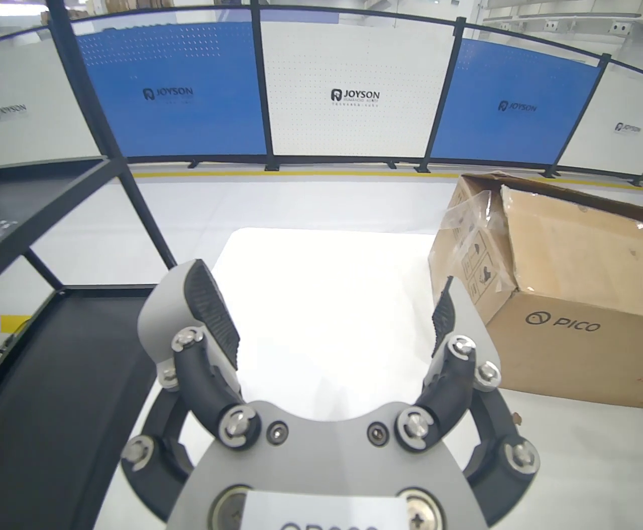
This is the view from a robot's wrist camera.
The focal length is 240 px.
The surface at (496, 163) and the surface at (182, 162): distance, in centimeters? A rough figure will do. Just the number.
308
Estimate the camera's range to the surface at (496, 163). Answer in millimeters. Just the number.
2325
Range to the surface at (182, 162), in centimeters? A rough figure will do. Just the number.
226
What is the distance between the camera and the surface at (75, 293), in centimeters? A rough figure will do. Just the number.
61
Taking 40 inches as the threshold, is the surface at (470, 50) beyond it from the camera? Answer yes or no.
Yes.
